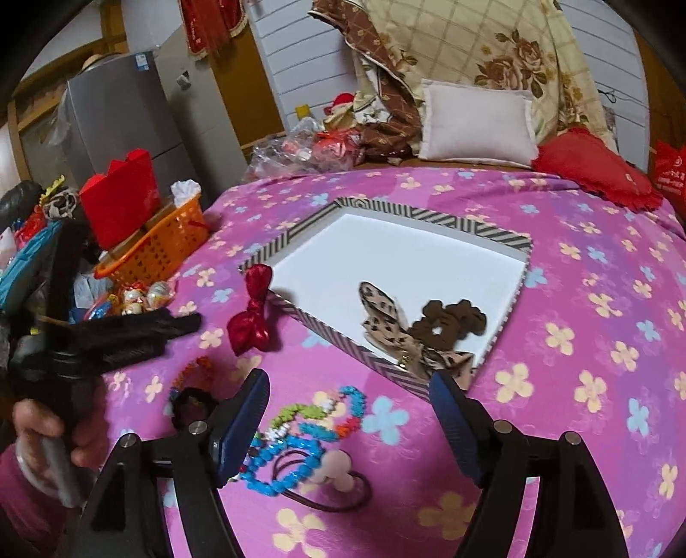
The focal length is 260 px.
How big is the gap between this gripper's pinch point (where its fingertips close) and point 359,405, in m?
0.091

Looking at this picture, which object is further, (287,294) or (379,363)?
(287,294)

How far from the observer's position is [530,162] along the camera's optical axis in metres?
0.577

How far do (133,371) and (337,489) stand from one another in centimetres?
36.9

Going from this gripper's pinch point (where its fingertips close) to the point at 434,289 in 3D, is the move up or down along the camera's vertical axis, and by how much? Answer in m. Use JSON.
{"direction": "up", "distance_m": 0.053}

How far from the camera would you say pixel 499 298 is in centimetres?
25.3

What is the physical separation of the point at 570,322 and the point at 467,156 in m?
0.695

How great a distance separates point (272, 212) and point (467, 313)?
520mm

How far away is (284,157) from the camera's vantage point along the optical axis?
0.866m

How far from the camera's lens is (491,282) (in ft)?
0.892

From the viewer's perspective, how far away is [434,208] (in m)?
0.404

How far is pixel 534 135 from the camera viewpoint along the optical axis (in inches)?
22.50

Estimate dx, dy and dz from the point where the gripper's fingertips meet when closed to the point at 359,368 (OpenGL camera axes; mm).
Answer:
(13, -22, -111)

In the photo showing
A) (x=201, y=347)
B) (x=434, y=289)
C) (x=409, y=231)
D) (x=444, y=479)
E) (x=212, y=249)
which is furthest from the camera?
(x=212, y=249)

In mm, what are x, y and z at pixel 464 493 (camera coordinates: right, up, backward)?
(85, -133, -138)

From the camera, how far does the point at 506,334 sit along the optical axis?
0.223 m

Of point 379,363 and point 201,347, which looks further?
point 201,347

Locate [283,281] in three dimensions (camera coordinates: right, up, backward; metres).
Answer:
(-0.088, 0.033, -0.367)

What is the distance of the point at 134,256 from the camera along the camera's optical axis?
0.410m

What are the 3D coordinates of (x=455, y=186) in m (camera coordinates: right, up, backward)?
(0.222, 0.239, -0.464)

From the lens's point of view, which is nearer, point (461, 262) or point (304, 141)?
point (461, 262)

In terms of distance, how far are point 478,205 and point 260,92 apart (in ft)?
4.076

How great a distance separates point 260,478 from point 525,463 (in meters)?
0.203

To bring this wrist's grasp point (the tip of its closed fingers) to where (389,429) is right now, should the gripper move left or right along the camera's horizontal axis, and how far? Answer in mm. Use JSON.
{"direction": "right", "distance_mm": 34}

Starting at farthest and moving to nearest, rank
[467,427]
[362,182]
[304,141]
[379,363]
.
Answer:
[304,141], [362,182], [379,363], [467,427]

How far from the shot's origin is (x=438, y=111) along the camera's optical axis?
27.53 inches

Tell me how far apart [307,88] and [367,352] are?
49.87 inches
